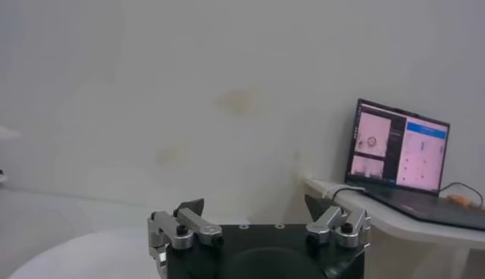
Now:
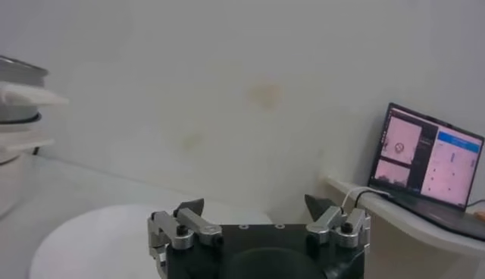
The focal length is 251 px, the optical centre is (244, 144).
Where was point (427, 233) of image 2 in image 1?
[400, 228]
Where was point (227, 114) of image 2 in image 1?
[198, 125]
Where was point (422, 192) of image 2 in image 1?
[397, 183]
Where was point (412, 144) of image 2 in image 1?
[384, 137]
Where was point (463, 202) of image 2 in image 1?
[436, 188]
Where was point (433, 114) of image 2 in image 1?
[400, 107]
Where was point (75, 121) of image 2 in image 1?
[36, 148]
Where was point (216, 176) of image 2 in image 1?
[193, 189]
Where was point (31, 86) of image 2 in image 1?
out of view
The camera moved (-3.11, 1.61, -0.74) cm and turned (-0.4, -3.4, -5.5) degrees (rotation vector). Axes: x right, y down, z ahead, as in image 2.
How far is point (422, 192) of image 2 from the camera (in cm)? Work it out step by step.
Match in image 1: (397, 183)
Lens distortion: small
With the camera's turn undone = (397, 183) rotated by (0.4, 3.4, 5.5) degrees = (413, 198)
Disparity in x = 413 - 422 = -9 px, too small to triangulate
Depth by eye ≈ 74.6 cm
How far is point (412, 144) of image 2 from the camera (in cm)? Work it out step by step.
Match in image 1: (384, 137)
Lens distortion: small
With the camera's turn undone = (384, 137) rotated by (0.4, 3.4, 5.5) degrees = (404, 150)
Disparity in x = 404 - 412 = -8 px, too small to triangulate
Depth by eye ≈ 74.4 cm
